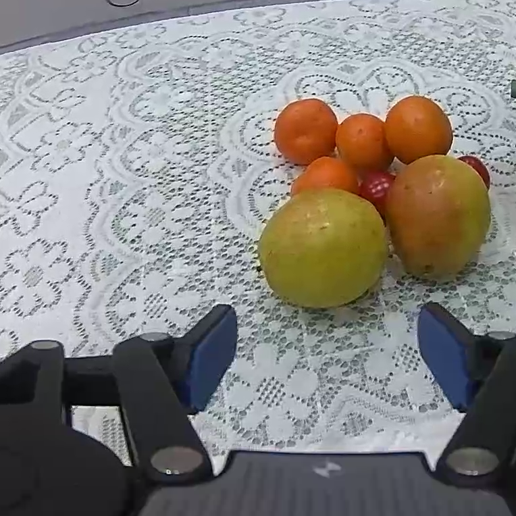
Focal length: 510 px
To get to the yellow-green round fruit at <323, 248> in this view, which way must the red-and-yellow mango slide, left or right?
left
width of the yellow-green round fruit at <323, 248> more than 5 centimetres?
yes
